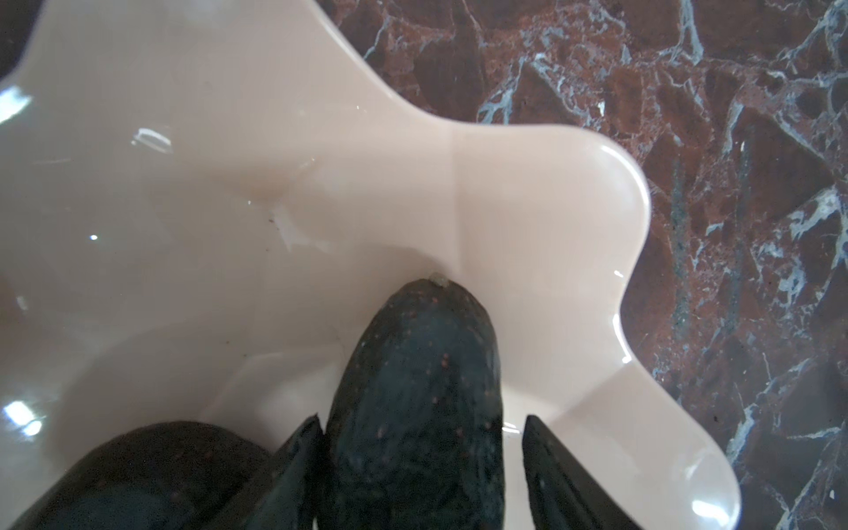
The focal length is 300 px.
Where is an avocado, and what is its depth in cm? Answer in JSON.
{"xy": [413, 459], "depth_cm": 6.9}
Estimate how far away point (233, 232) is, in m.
0.091
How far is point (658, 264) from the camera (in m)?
0.166
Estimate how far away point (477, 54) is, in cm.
13.4
